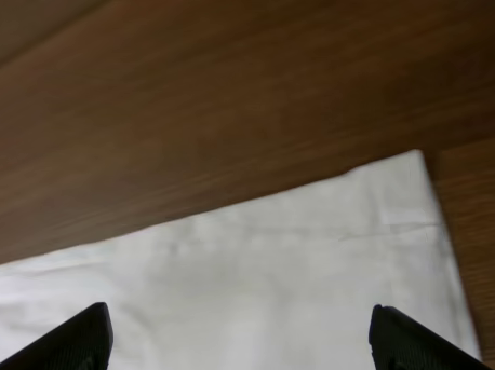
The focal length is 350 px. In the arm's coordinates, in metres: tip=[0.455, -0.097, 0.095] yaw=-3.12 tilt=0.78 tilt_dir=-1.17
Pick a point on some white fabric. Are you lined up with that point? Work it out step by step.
White fabric: pixel (241, 287)
Spot straight below the gripper: (314, 308)
Offset right in the picture ≈ -0.042 m
Offset up in the picture ≈ 0.011 m
Picture right, in the arm's axes = (cos(yaw), sin(yaw)) = (cos(-3.12), sin(-3.12)) = (-1.000, -0.022)
Picture up, in the arm's axes = (-sin(yaw), cos(yaw)) = (0.022, -1.000)
Move = offset right * picture right + offset up * picture up = -0.042 * (-1.000, -0.022) + 0.011 * (0.022, -1.000) = (0.042, -0.010) m
Goal = tip + move = (0.455, -0.097) + (0.042, -0.010) = (0.497, -0.107) m
Length of the move = sqrt(0.042^2 + (-0.010)^2) = 0.043 m
Lined up (within 0.02 m)? 0.043 >= 0.02, so no
